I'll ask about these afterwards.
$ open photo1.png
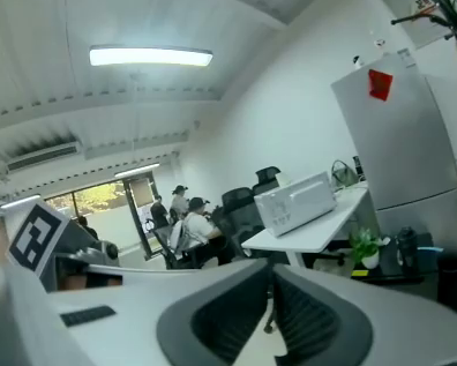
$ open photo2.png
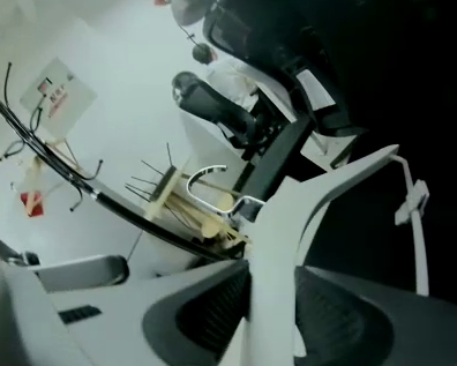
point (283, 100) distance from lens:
92 centimeters
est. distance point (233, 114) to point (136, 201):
105 centimeters
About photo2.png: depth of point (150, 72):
145 centimeters
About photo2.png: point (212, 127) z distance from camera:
168 centimeters
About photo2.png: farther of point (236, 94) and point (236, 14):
point (236, 94)
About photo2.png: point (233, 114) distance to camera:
131 centimeters
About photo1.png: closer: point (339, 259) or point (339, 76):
point (339, 76)
